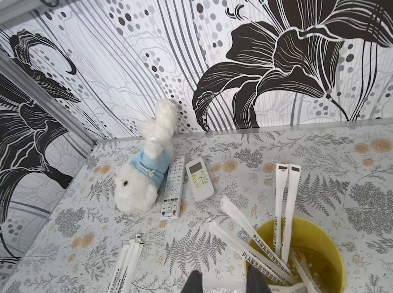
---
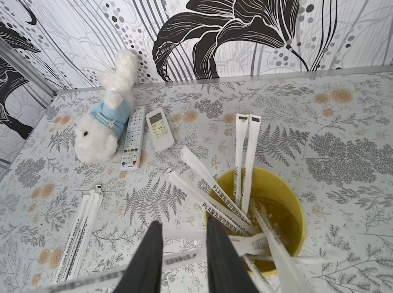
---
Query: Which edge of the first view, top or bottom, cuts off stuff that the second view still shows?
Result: bottom
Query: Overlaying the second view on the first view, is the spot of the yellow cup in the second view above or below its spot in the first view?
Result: above
